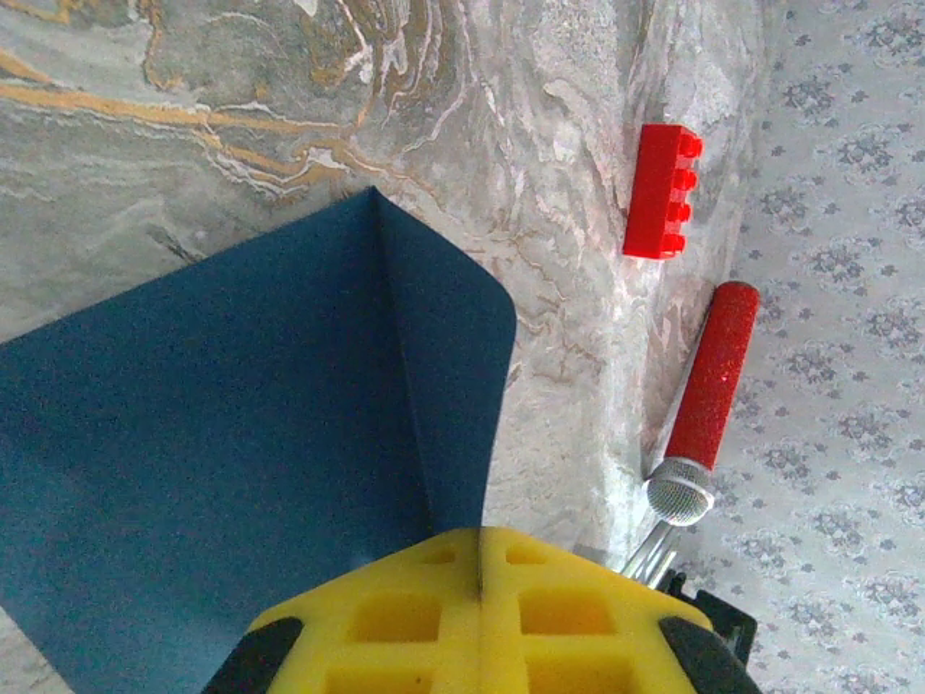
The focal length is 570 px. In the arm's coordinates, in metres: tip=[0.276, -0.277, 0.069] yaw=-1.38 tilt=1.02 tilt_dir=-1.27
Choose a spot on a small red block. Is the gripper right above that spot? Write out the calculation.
Small red block: pixel (669, 148)
Where the gripper would land: (265, 469)
Gap right in the picture ≈ 0.228 m
Gap up in the picture ≈ 0.062 m
Picture right, in the arm's axes = (cos(yaw), sin(yaw)) = (cos(-1.38), sin(-1.38)) = (0.190, -0.982)
Picture up, in the arm's axes = (-sin(yaw), cos(yaw)) = (0.982, 0.190)
Move = gap right × picture right + gap up × picture up = 0.228 × (0.190, -0.982) + 0.062 × (0.982, 0.190) = (0.104, -0.212) m
Goal = tip + move = (0.276, -0.277) + (0.104, -0.212) = (0.380, -0.489) m
Length of the move = √(0.104² + (-0.212)²) = 0.236 m
Lined up (within 0.02 m)? 0.236 ≥ 0.02, so no
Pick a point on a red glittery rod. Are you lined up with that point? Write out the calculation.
Red glittery rod: pixel (704, 408)
Where the gripper would land: (265, 469)
Gap right in the picture ≈ 0.406 m
Gap up in the picture ≈ -0.149 m (as if seen from straight overhead; perspective puts the point's pixel above the landing spot)
Picture right, in the arm's axes = (cos(yaw), sin(yaw)) = (cos(-1.38), sin(-1.38)) = (0.190, -0.982)
Picture up, in the arm's axes = (-sin(yaw), cos(yaw)) = (0.982, 0.190)
Move = gap right × picture right + gap up × picture up = 0.406 × (0.190, -0.982) + (-0.149) × (0.982, 0.190) = (-0.069, -0.427) m
Goal = tip + move = (0.276, -0.277) + (-0.069, -0.427) = (0.207, -0.704) m
Length of the move = √((-0.069)² + (-0.427)²) = 0.433 m
Lined up (within 0.02 m)? 0.433 ≥ 0.02, so no
